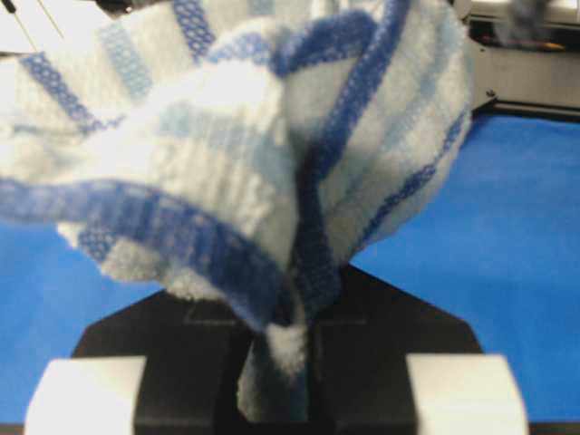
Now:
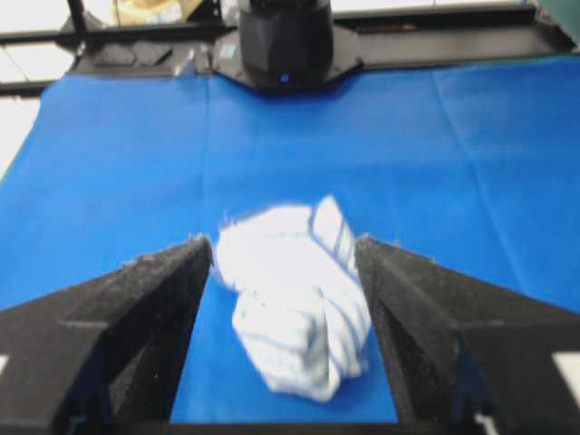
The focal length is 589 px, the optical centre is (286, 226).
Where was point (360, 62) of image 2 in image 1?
[492, 98]
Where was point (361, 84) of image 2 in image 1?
[489, 131]
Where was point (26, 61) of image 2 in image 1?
[63, 25]
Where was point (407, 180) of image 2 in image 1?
[557, 309]
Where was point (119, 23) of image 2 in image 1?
out of view
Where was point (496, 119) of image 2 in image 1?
out of view
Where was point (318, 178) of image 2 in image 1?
[429, 280]
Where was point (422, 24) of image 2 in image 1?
[571, 45]
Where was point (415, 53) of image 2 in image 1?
[563, 91]
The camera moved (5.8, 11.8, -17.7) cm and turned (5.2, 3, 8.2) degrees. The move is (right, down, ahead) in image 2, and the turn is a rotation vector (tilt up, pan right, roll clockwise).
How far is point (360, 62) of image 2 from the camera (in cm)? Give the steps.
Same point in image 1: (492, 98)
Lens distortion: small
Corrected for the turn = (492, 98) rotated by (-5.2, -3, -8.2) degrees = (439, 130)
Shift in x = 439 − 360 = 79 px
Pixels from centre = 439 − 286 = 153 px
Depth = (focal length × move right − pixels from centre × move ahead) / shift = (589 × 5.8 − 153 × (-17.7)) / 79 = (3416.2 − (-2708.1)) / 79 = 6124.3 / 79 = 77.5 cm
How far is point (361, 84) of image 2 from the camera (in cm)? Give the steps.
Same point in image 1: (489, 131)
Lens distortion: small
Corrected for the turn = (489, 131) rotated by (-5.2, -3, -8.2) degrees = (442, 161)
Shift in x = 442 − 361 = 81 px
Pixels from centre = 442 − 286 = 156 px
Depth = (focal length × move right − pixels from centre × move ahead) / shift = (589 × 5.8 − 156 × (-17.7)) / 81 = (3416.2 − (-2761.2)) / 81 = 6177.4 / 81 = 76.3 cm
